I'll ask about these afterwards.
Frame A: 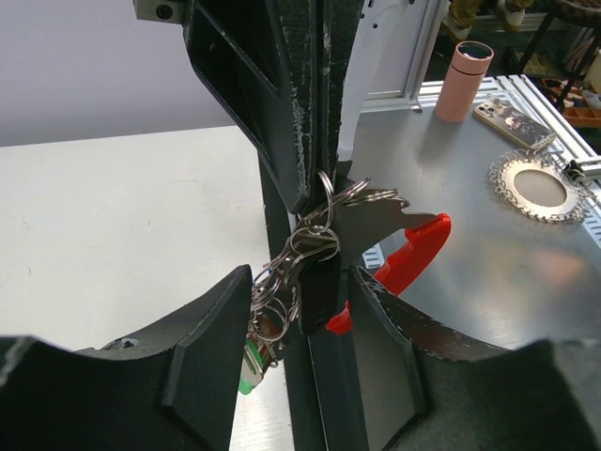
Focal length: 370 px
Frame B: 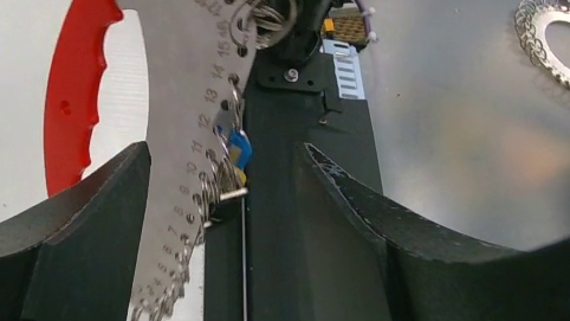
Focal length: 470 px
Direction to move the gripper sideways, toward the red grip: left.
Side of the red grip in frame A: right.
